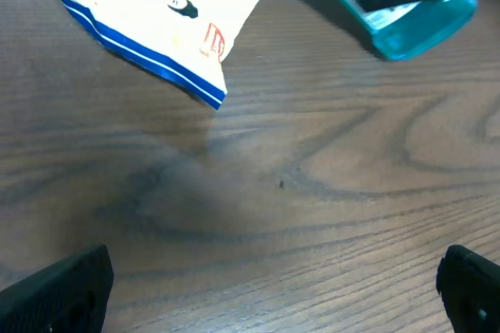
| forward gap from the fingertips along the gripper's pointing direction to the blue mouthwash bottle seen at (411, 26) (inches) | 8.6 |
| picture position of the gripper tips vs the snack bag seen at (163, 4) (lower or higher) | lower |
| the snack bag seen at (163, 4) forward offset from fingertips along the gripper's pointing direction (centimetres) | 13.3 |
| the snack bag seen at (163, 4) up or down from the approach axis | up |
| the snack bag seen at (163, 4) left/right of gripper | left |
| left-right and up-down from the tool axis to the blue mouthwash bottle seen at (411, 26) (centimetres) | 11.1 to the right, then 3.5 up |
